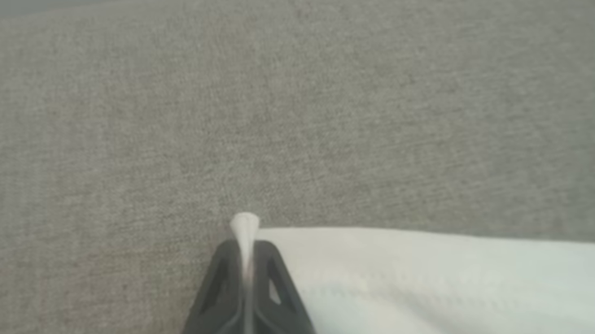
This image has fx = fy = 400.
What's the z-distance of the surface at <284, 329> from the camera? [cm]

7.3

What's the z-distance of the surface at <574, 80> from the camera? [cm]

15.2

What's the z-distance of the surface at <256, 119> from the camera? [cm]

12.8

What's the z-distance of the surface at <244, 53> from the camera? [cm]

14.3

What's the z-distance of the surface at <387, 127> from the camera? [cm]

13.2

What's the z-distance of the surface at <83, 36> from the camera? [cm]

14.2

